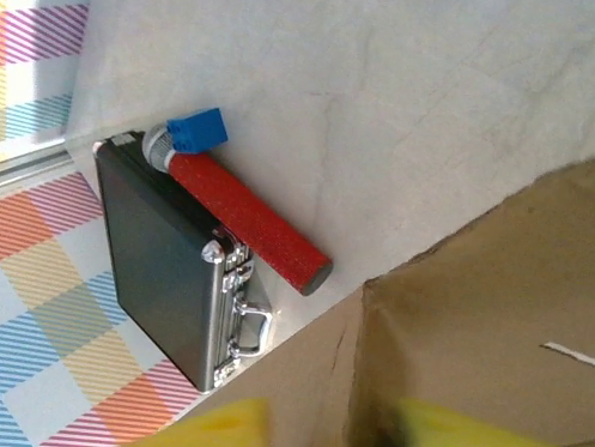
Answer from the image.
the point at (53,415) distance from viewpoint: 68.1 centimetres
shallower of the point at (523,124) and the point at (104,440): the point at (523,124)
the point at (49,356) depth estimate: 70.6 centimetres
